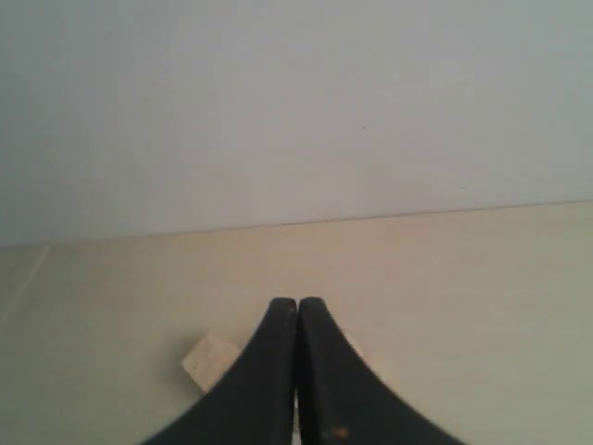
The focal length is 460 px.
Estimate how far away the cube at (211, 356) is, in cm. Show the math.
True size ~ 6.6 cm
Edges: (192, 379), (226, 339)
Size in the image = sqrt((226 - 192)**2 + (379 - 339)**2) = 52 px
Depth = focal length * true size / size in the image = 460 * 6.6 / 52 = 58.4 cm
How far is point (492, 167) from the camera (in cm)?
55.2
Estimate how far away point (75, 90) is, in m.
0.617
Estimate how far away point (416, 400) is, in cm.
48.9
